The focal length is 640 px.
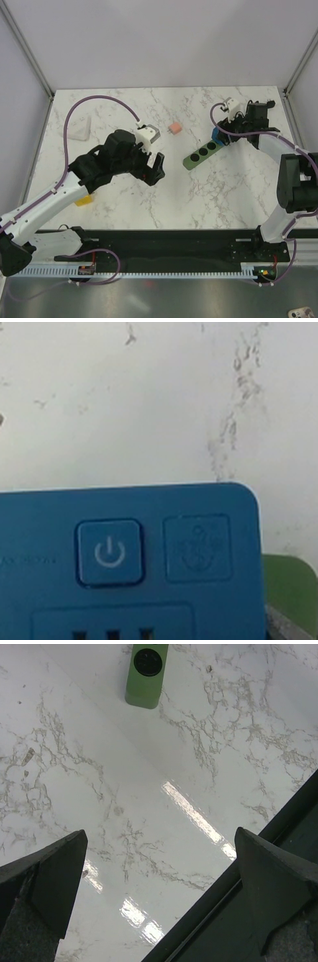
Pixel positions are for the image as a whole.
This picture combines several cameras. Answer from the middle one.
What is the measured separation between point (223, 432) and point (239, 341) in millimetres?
36

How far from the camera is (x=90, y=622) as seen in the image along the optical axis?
0.391ft

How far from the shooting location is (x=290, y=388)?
24.9 cm

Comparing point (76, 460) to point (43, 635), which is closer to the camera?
point (43, 635)

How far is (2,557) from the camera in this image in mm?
121

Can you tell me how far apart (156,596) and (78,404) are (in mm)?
133

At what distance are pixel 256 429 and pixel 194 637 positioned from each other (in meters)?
0.137

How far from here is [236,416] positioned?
24.5 cm

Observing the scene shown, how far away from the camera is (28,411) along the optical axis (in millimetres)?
238

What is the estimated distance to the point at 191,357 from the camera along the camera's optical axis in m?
0.247

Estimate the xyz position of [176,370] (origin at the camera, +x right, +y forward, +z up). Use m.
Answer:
(0.006, 0.246, 0.041)

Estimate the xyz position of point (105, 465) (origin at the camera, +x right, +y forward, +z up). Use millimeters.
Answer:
(-20, 237, 5)

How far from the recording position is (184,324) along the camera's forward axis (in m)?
0.249

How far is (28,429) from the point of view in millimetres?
237

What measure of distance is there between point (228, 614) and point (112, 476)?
12.2 cm

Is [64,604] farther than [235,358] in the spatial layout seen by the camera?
No

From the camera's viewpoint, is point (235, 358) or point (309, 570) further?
point (235, 358)
